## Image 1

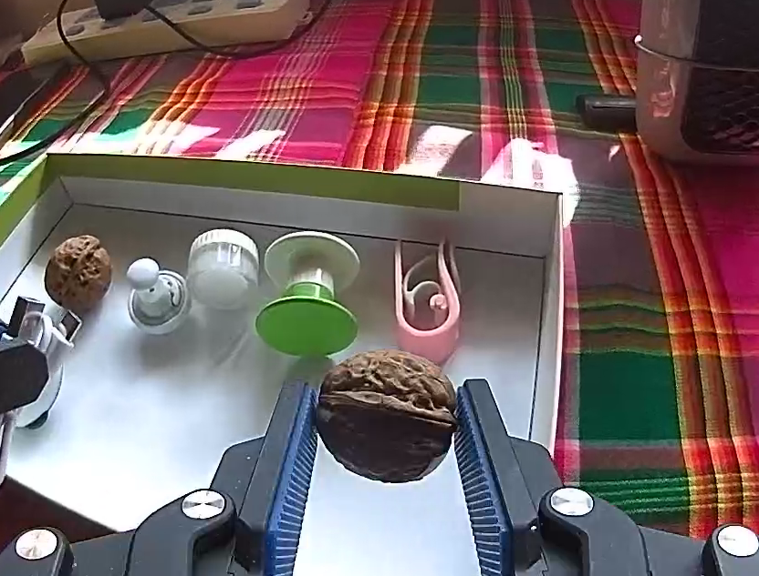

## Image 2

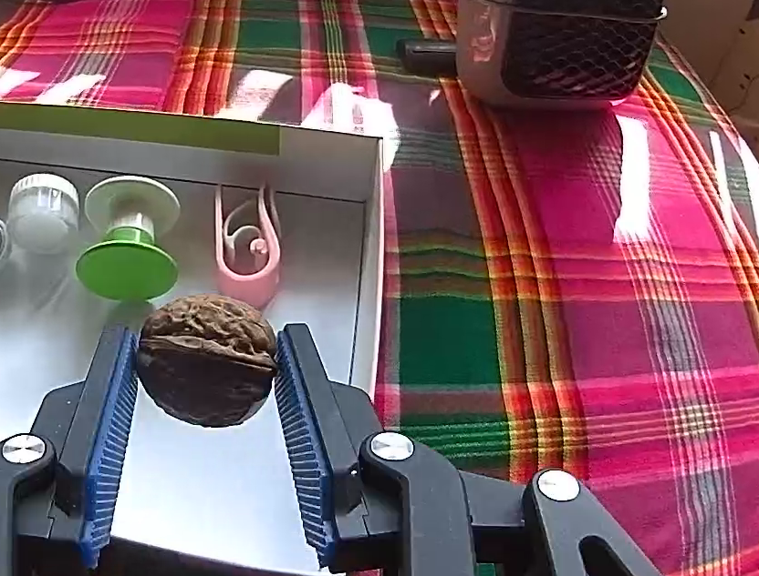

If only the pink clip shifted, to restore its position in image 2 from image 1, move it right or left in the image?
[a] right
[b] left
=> b
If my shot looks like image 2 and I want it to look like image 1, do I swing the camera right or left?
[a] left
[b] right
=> a
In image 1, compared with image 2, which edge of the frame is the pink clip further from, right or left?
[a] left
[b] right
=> a
